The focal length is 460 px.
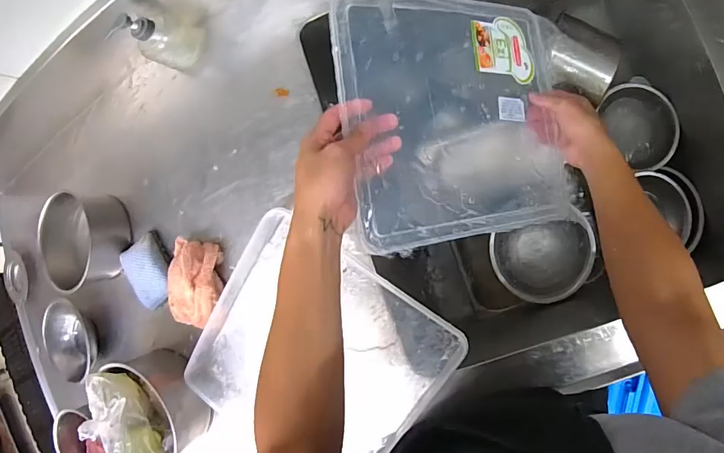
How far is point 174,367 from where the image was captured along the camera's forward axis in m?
0.649

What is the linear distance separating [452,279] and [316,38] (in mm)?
467

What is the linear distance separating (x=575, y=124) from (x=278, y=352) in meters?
0.409

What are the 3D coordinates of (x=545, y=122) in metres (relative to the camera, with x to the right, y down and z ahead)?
(0.238, -0.144, 0.570)

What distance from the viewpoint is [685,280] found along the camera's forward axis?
331 mm

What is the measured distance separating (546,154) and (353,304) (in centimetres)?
32.1

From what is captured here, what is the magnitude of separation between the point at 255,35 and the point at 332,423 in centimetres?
51.6

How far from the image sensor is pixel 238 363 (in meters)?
0.644

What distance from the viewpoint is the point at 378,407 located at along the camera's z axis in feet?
1.841

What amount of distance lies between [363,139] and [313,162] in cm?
6.9

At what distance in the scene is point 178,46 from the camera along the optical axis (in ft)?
1.925

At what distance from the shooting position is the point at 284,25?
619mm

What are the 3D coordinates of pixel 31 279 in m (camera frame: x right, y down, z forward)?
(-0.716, 0.082, 0.798)

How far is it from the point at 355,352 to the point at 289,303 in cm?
19.9

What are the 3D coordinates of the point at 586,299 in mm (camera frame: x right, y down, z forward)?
(370, 116, 693)

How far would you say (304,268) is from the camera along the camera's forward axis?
41.7 cm

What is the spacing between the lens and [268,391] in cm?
39.0

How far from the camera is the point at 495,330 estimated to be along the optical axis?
28.54 inches
